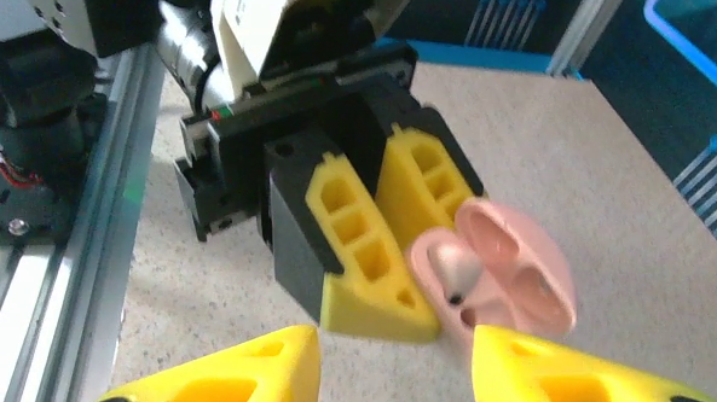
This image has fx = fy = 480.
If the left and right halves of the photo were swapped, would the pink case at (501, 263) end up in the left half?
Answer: Yes.
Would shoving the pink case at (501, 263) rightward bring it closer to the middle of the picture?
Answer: No.
